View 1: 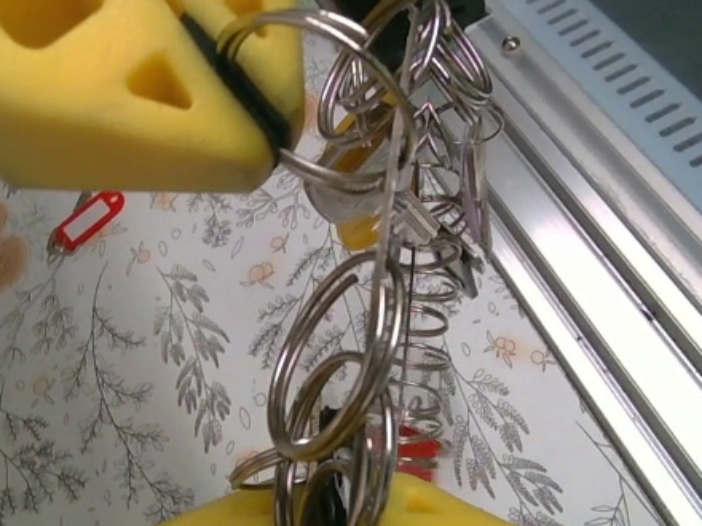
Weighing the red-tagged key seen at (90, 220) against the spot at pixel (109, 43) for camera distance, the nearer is the spot at pixel (109, 43).
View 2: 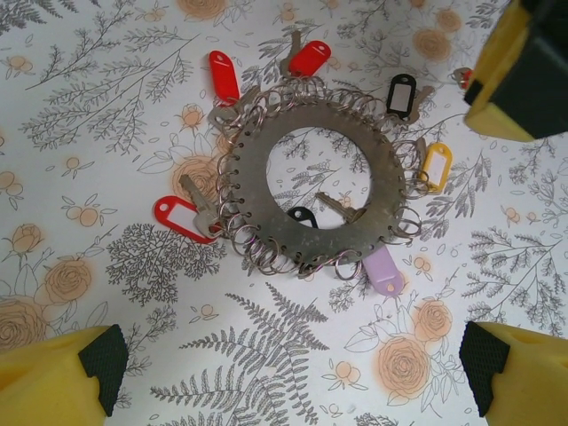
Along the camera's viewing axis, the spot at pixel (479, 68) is 22.3 cm out.
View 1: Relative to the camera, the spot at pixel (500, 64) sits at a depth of 35.6 cm.
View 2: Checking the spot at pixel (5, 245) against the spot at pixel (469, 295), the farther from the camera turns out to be the spot at pixel (469, 295).
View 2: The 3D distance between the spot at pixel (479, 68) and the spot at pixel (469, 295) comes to 16.3 cm.
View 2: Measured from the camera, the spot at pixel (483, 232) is 28.1 cm away.
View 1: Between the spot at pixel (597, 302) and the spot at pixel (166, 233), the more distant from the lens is the spot at pixel (166, 233).
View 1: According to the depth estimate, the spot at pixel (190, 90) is 6.4 cm from the camera.
